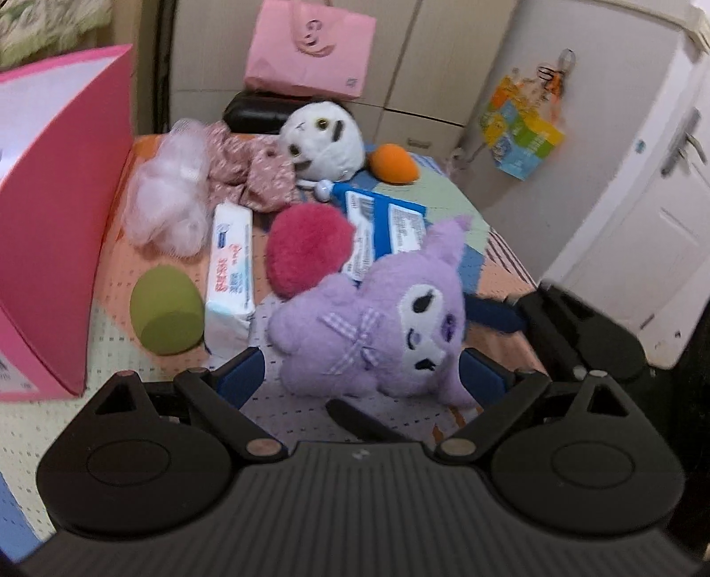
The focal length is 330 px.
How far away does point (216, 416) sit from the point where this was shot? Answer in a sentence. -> The camera sees point (216, 416) at a depth of 7.0 cm.
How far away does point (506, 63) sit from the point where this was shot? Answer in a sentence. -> The camera sees point (506, 63) at a depth of 88.3 cm.
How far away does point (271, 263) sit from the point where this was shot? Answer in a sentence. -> The camera sees point (271, 263) at a depth of 18.4 cm.
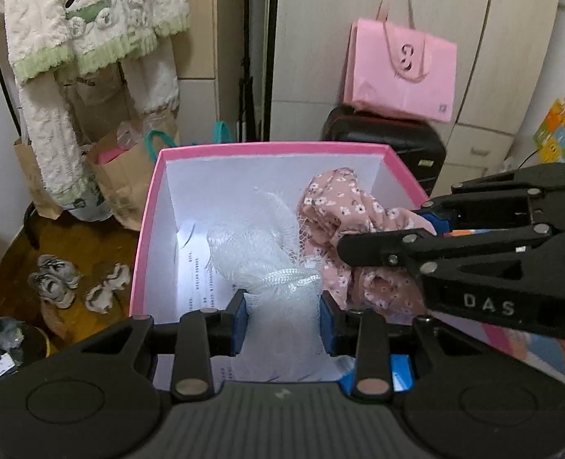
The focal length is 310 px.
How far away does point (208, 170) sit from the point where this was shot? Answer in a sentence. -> The camera sees point (208, 170) at a depth of 25.4 cm.
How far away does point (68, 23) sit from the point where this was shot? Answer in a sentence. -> The camera sees point (68, 23) at a depth of 40.3 cm.
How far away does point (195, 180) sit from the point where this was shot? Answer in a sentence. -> The camera sees point (195, 180) at a depth of 25.9 cm.
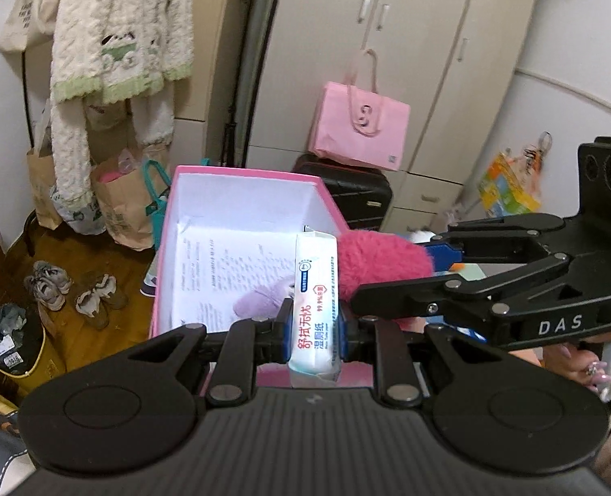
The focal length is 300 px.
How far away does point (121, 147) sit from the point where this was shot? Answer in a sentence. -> The camera sees point (121, 147) at a depth of 105.0 cm.
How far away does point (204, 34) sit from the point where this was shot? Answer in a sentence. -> The camera sees point (204, 34) at a depth of 84.7 cm.
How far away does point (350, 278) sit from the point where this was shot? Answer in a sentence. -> The camera sees point (350, 278) at a depth of 14.4 cm.
